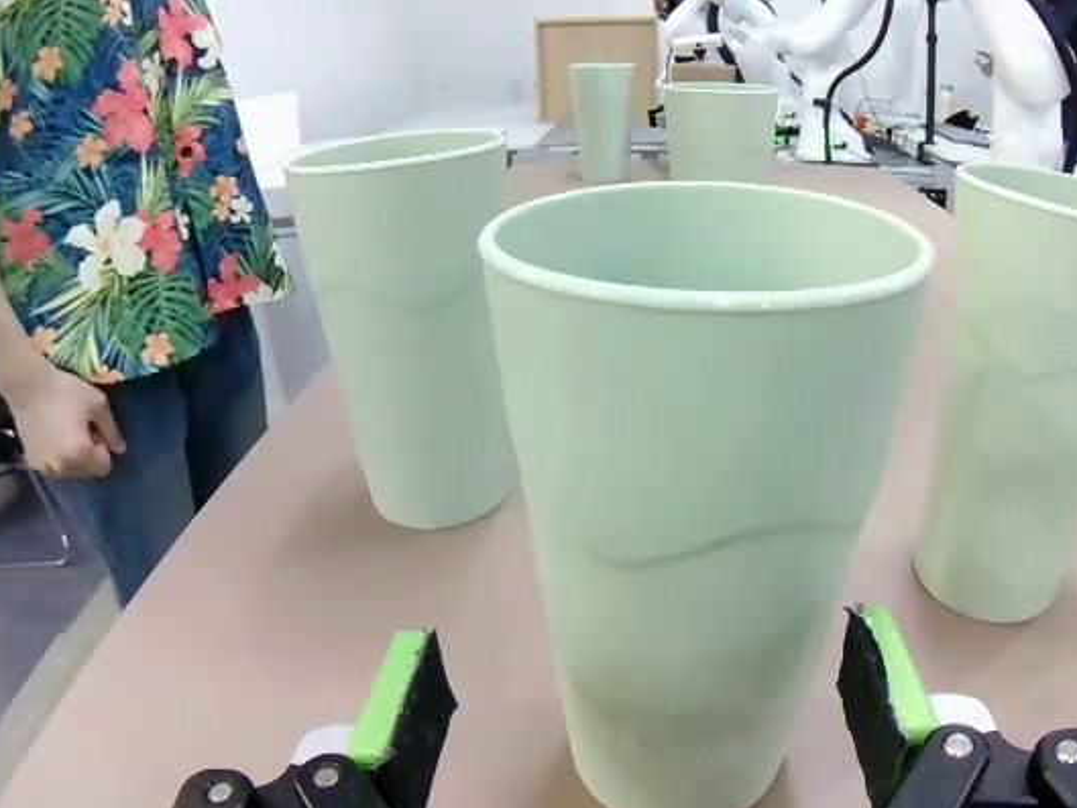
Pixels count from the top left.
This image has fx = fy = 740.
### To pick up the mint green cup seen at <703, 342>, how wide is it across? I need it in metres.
0.073 m

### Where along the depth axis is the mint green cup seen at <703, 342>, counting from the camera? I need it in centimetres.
10.9 cm

